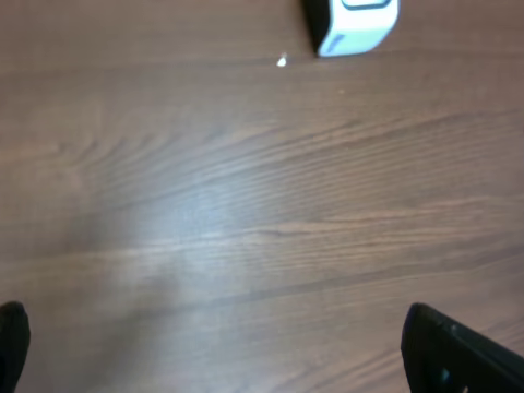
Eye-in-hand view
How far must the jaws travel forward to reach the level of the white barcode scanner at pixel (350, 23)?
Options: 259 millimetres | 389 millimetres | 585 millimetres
389 millimetres
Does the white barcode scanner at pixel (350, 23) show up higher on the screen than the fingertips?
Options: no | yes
yes
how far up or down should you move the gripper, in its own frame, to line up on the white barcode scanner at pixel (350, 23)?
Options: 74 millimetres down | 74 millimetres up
74 millimetres up
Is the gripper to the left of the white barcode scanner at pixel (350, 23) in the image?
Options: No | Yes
Yes
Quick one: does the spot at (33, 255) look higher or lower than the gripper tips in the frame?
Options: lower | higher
higher
